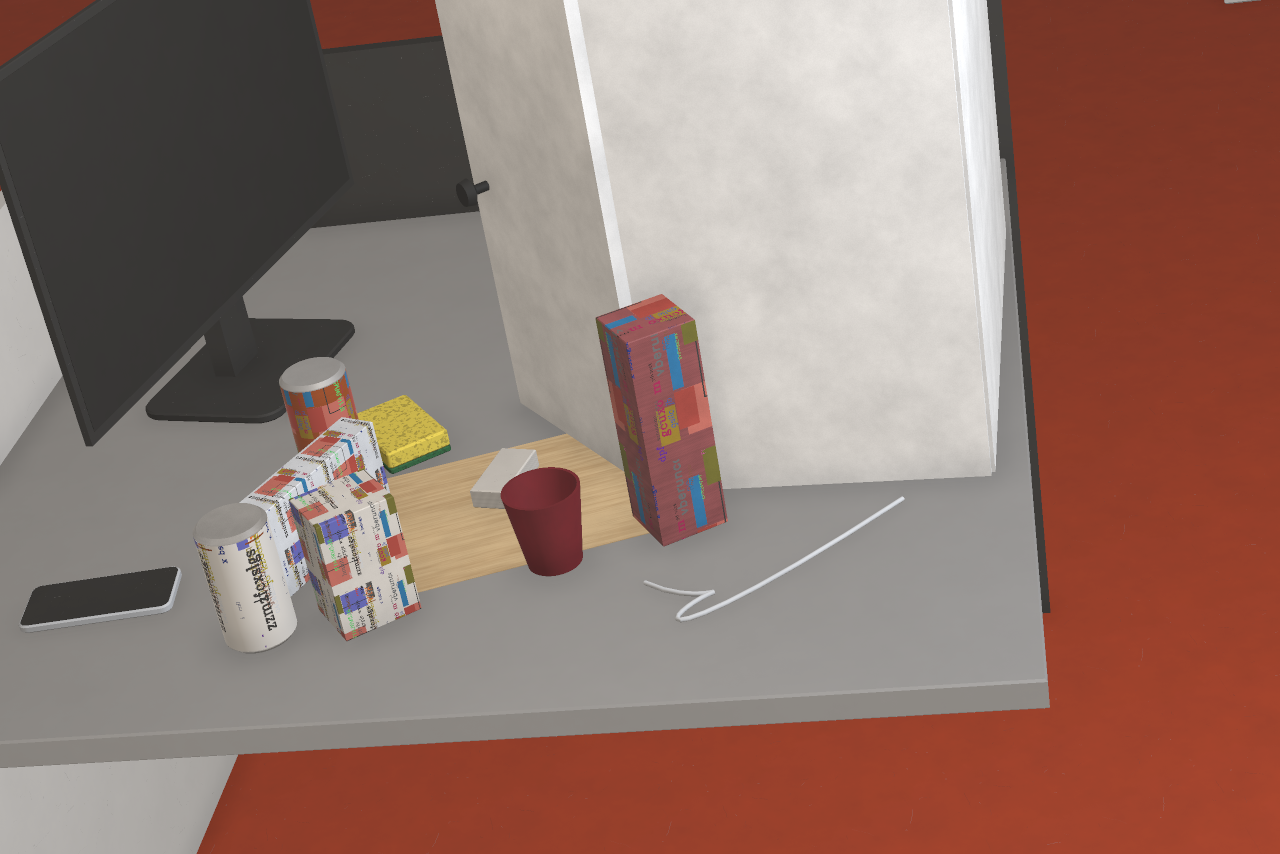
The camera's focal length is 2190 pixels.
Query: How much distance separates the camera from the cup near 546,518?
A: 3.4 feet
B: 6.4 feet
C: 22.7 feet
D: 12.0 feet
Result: B
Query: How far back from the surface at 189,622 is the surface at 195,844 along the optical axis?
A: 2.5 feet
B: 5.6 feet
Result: A
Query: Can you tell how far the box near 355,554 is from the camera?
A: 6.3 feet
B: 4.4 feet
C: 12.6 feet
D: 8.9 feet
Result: A
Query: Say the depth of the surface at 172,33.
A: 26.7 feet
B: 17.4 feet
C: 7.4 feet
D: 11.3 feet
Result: C
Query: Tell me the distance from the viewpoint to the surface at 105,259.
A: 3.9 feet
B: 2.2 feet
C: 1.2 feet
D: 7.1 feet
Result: D
